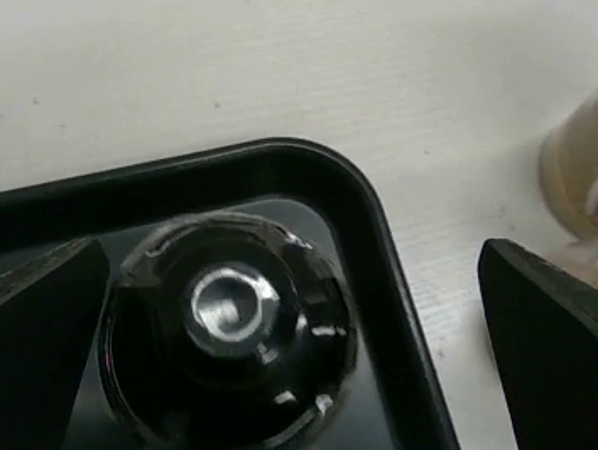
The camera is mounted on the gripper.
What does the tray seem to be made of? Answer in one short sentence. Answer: It seems to be made of plastic.
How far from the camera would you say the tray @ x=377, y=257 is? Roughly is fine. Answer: ~25 cm
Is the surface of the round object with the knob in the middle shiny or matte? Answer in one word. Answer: Shiny
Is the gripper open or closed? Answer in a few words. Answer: It is open.
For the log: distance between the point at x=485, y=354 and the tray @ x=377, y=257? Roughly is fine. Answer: ~6 cm
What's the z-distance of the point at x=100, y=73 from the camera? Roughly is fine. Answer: ~28 cm
